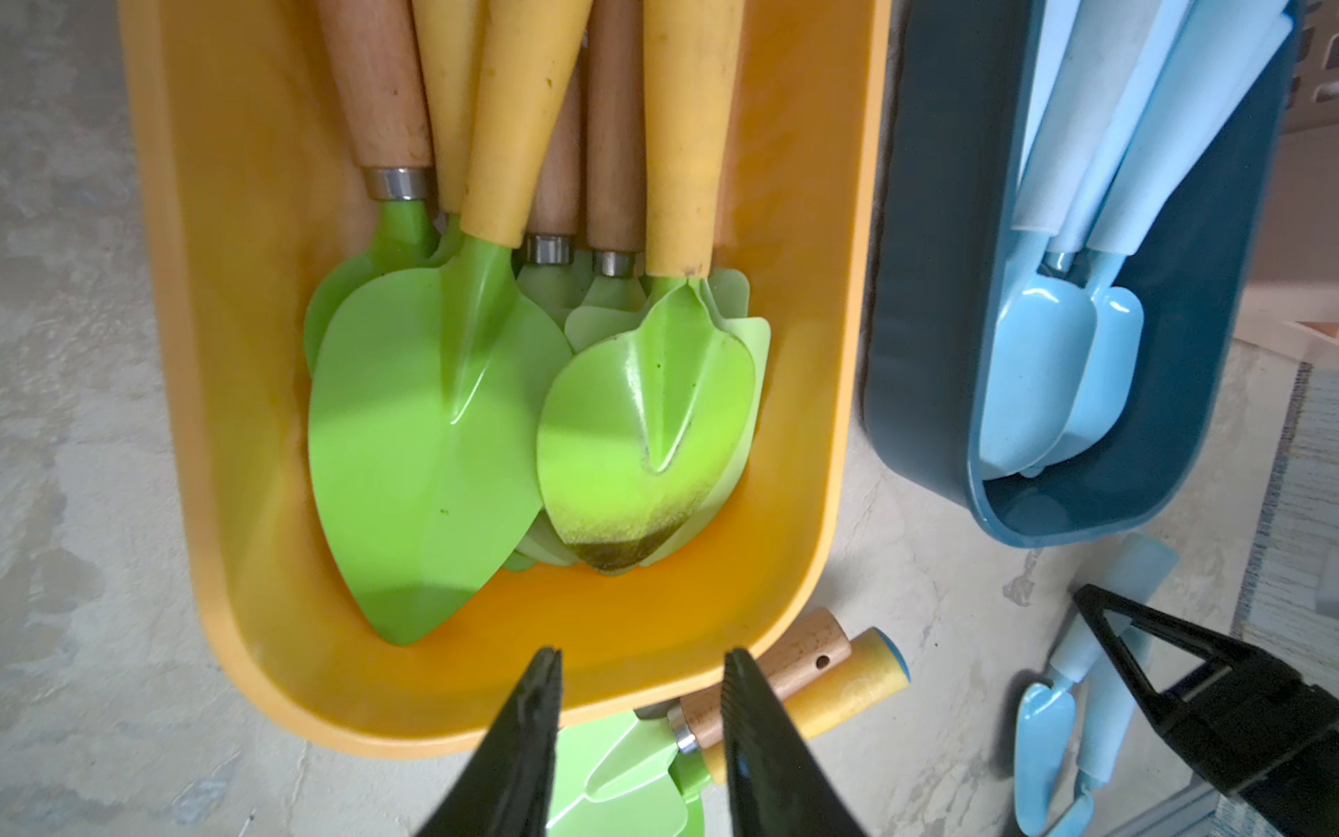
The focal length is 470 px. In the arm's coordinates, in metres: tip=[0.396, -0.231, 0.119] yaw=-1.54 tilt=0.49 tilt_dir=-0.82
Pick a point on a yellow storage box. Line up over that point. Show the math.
Yellow storage box: at (789, 581)
Going straight down, the gripper lands at: (583, 543)
Gap right in the picture ≈ 0.060 m
Gap up in the picture ≈ -0.011 m
Picture right, in the arm's axes = (cos(yaw), sin(yaw)) = (cos(-1.54), sin(-1.54)) = (0.031, -1.000)
Picture up, in the arm's axes = (-sin(yaw), cos(yaw)) = (1.000, 0.031)
Move = gap right × picture right + gap up × picture up = 0.060 × (0.031, -1.000) + (-0.011) × (1.000, 0.031) = (-0.009, -0.060) m
Target = tip + move = (0.396, -0.231) + (-0.009, -0.060) = (0.387, -0.291) m
Distance to move = √((-0.009)² + (-0.060)²) = 0.061 m
Lined up before the move (within 0.02 m)? 0.061 ≥ 0.02, so no
